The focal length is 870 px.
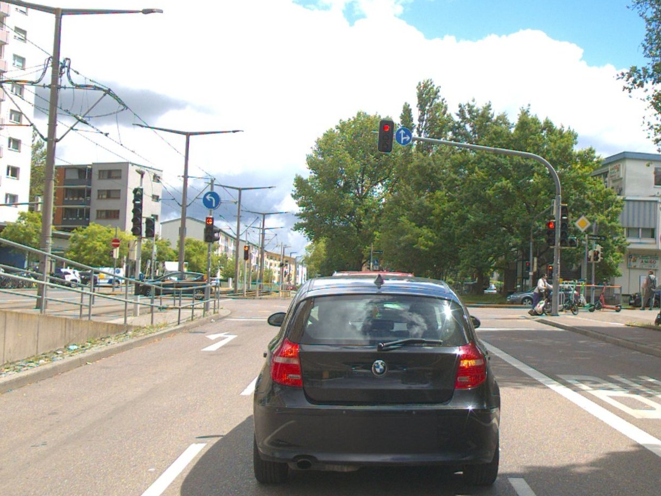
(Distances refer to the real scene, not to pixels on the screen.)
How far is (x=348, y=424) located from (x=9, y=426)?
14.0ft

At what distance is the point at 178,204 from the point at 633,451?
48.1m

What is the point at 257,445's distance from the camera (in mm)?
7407

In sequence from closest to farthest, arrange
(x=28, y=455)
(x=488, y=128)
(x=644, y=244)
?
(x=28, y=455), (x=644, y=244), (x=488, y=128)

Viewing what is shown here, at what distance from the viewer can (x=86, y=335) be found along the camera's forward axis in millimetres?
15248

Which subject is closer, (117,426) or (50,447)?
(50,447)

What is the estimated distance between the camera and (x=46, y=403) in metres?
9.72

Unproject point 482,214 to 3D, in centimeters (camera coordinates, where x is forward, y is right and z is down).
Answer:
(5662, 997, -207)

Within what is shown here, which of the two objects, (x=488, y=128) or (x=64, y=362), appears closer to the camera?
(x=64, y=362)

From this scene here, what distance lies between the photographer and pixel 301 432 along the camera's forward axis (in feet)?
18.0

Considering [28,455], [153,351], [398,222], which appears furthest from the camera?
[398,222]

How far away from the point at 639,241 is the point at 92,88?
1726 inches

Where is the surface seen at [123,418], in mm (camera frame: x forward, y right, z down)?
(8720, -2036, 1607)

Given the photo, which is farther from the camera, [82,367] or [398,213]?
[398,213]

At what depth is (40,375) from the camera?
11.4m

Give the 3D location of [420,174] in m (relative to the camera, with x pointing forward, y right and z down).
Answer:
(71.39, 7.40, -5.81)

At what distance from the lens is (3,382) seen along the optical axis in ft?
34.4

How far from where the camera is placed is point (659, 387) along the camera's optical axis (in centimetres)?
1143

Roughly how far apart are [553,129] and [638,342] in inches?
1727

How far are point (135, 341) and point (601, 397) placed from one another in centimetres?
912

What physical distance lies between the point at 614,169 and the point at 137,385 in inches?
2280

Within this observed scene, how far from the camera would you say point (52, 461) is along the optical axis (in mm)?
6861

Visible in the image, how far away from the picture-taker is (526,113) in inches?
2793
